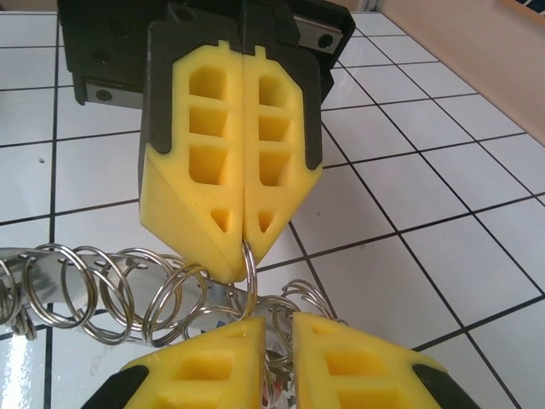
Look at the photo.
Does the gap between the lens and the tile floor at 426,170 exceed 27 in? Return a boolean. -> False
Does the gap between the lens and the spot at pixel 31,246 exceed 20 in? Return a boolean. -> False
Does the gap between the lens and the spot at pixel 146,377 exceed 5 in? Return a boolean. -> False
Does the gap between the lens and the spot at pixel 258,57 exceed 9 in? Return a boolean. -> False
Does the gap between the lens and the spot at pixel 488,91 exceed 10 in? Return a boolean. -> True
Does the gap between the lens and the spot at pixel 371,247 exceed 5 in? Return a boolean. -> True
